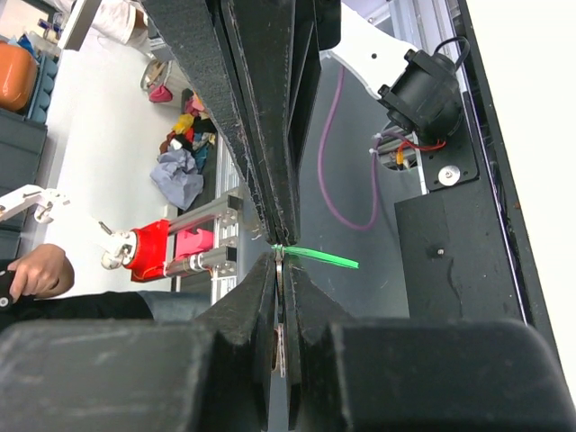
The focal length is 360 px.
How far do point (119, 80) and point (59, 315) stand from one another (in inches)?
80.96

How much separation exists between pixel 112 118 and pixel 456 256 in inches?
92.84

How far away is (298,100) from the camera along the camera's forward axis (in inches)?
5.67

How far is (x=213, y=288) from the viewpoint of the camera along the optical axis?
801mm

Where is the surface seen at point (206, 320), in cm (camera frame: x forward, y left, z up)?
(7.7, 1.7, -2.3)

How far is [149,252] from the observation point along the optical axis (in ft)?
2.995

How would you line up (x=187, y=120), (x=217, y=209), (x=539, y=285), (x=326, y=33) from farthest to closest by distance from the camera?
1. (x=187, y=120)
2. (x=217, y=209)
3. (x=539, y=285)
4. (x=326, y=33)

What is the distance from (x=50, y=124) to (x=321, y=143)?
77.71 inches

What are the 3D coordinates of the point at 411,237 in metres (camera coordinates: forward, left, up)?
(0.508, -0.180, -0.032)

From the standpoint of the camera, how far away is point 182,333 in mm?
33

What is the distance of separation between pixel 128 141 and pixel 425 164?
2.219 meters

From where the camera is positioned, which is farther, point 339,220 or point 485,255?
point 339,220

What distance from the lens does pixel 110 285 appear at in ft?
6.391

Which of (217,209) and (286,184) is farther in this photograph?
(217,209)

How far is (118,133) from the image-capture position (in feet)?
7.470

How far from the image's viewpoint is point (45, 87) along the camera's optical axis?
80.00 inches

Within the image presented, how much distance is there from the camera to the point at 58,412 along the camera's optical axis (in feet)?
0.094
